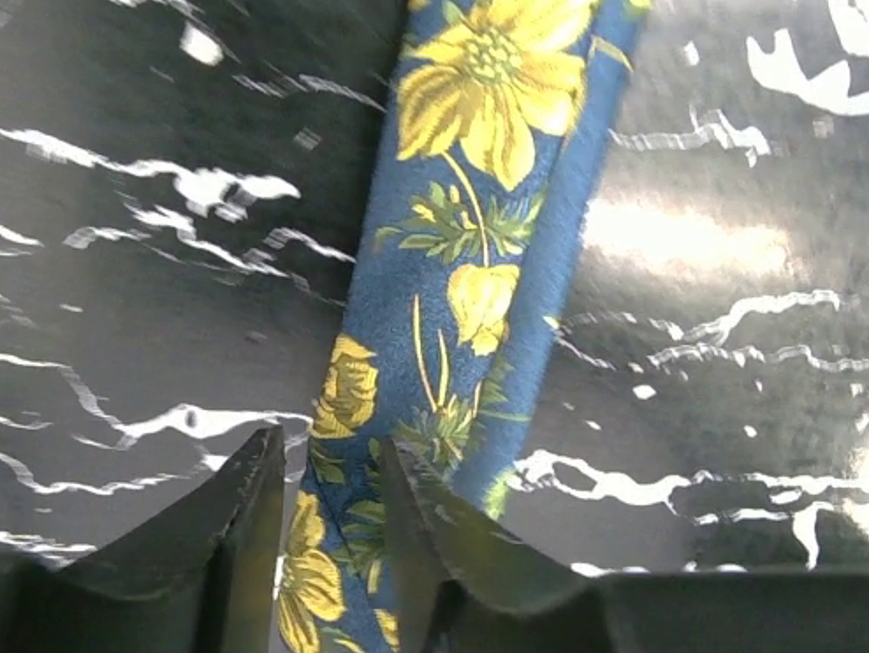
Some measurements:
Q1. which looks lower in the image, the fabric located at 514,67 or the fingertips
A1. The fingertips.

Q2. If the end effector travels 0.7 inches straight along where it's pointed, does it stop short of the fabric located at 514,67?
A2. Yes.

